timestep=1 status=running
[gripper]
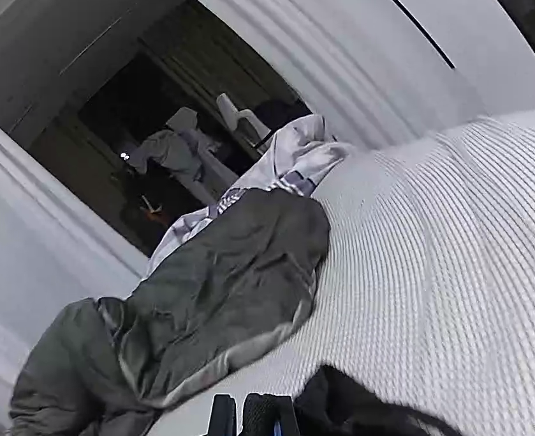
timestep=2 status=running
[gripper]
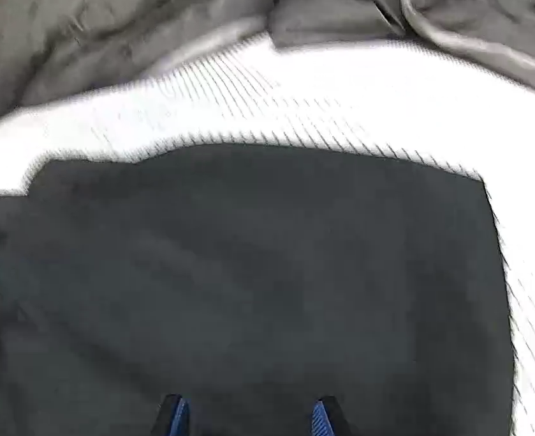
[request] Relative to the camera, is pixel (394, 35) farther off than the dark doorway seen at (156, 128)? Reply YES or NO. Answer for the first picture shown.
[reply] NO
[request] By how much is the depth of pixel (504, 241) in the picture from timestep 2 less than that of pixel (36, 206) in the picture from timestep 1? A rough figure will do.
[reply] 5 feet
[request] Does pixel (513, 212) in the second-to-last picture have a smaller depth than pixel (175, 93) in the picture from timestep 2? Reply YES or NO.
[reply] YES
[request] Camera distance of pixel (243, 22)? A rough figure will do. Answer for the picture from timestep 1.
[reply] 6 feet
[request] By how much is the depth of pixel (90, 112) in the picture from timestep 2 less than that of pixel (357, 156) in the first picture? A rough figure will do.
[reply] 2 feet
